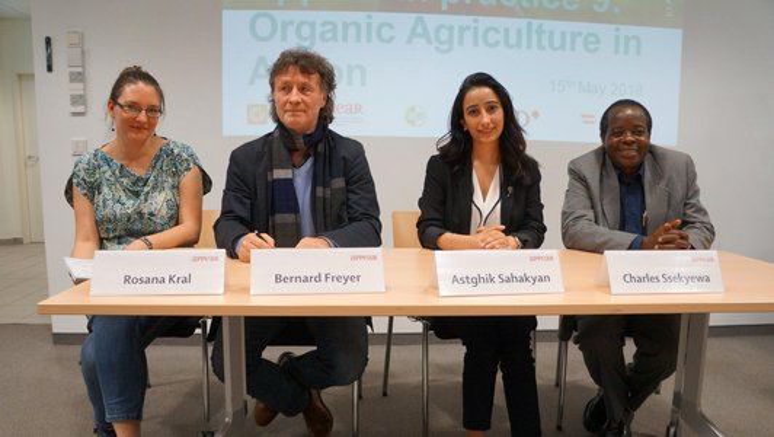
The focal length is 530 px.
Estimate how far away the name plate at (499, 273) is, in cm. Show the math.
Edges: (435, 274), (561, 271)
Real size: about 29.4 cm
Size in pixels = sqrt((561 - 435)^2 + (274 - 271)^2) = 126 px
Distance from the camera = focal length * real size / size in pixels = 530 * 29.4 / 126 = 123.7 cm
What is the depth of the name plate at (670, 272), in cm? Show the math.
Edges: (606, 272), (721, 272)
Real size: about 27.4 cm
Size in pixels = 721 - 606 = 115 px
Distance from the camera = focal length * real size / size in pixels = 530 * 27.4 / 115 = 126.3 cm
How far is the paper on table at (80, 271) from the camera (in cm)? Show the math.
Edges: (64, 263), (93, 263)
Real size: about 7.6 cm
Size in pixels = 93 - 64 = 29 px
Distance from the camera = focal length * real size / size in pixels = 530 * 7.6 / 29 = 138.9 cm
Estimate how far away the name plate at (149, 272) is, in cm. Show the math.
Edges: (92, 273), (225, 272)
Real size: about 29.7 cm
Size in pixels = sqrt((225 - 92)^2 + (273 - 272)^2) = 133 px
Distance from the camera = focal length * real size / size in pixels = 530 * 29.7 / 133 = 118.4 cm
